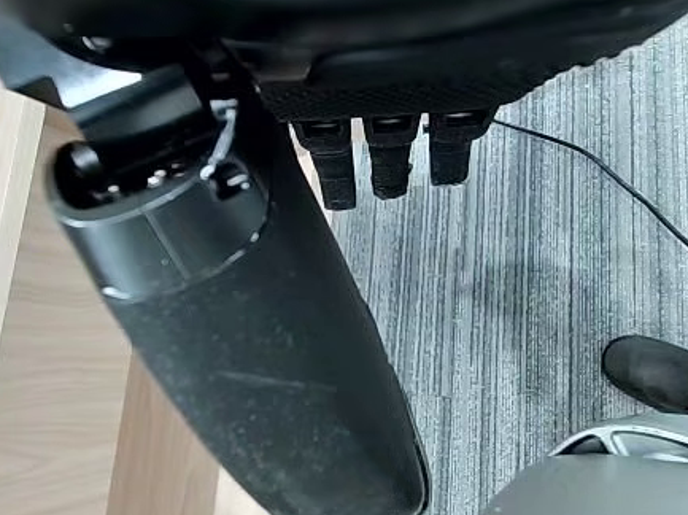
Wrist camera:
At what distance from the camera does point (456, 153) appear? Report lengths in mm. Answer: About 129 millimetres
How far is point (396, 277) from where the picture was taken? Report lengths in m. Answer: About 0.702 metres
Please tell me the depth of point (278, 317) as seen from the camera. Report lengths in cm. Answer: About 6.8 centimetres
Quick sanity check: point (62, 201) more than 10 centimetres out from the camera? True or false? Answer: False
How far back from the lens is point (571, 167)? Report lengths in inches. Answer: About 23.6 inches
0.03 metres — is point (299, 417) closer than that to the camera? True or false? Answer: False
